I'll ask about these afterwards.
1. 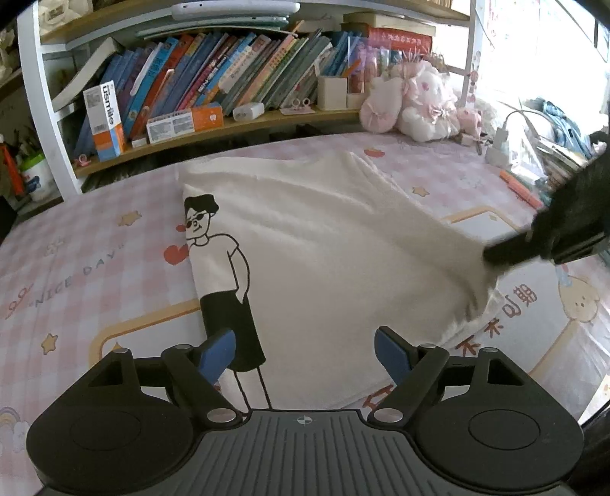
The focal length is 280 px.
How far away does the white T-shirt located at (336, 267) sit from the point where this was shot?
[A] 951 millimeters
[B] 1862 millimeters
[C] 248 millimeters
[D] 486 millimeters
C
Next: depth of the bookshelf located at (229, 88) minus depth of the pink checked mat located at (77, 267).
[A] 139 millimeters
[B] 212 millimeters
B
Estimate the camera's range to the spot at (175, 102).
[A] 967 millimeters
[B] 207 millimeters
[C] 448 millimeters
C
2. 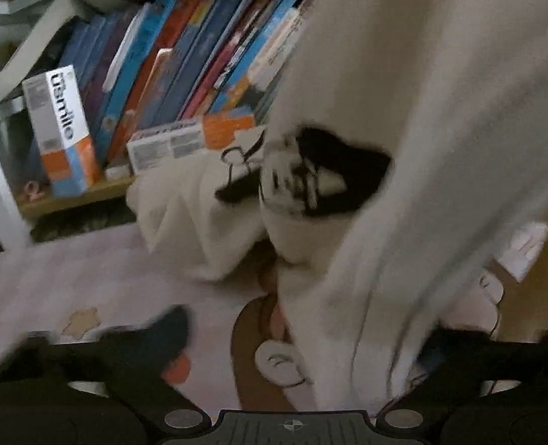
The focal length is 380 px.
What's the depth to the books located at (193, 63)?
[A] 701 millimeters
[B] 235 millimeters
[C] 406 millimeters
C
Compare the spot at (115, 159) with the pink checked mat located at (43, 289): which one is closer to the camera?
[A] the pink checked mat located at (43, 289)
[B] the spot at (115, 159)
A
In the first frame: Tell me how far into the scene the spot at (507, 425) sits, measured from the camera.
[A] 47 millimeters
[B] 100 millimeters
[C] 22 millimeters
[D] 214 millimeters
A
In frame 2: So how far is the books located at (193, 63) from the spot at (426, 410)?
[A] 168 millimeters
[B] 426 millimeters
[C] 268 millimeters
B
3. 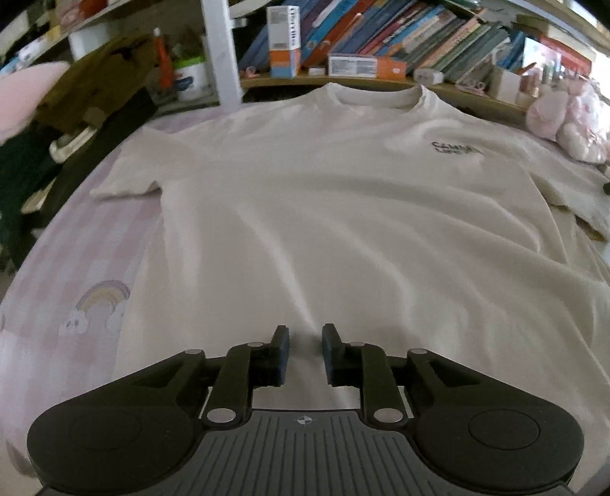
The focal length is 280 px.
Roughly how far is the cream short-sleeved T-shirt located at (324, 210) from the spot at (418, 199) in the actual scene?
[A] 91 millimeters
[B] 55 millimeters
A
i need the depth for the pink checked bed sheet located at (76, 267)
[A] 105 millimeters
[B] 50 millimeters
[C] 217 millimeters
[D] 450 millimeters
C
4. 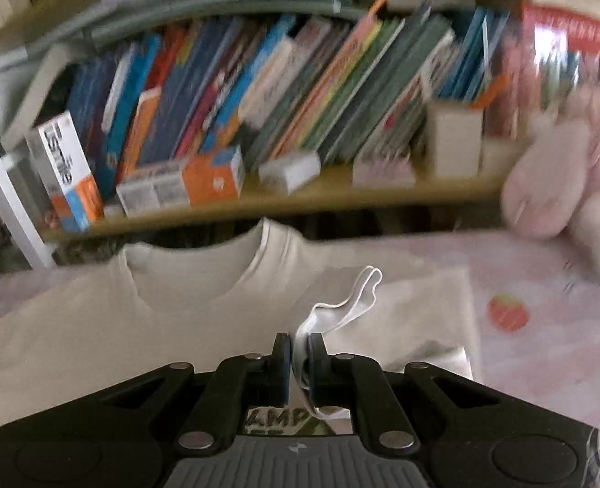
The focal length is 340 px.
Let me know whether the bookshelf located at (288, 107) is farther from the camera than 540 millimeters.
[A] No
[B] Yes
A
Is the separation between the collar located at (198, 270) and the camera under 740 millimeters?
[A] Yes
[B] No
A
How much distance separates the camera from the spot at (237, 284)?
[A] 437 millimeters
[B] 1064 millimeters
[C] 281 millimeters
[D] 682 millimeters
C
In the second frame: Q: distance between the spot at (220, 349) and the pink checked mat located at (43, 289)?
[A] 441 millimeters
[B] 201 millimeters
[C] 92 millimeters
B
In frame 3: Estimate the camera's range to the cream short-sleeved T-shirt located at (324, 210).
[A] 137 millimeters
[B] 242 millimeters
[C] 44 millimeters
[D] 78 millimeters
B
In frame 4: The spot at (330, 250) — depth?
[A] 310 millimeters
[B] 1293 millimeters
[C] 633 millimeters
A
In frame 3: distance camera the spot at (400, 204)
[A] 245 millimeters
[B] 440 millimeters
A
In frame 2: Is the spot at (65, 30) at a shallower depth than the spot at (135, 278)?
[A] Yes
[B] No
B
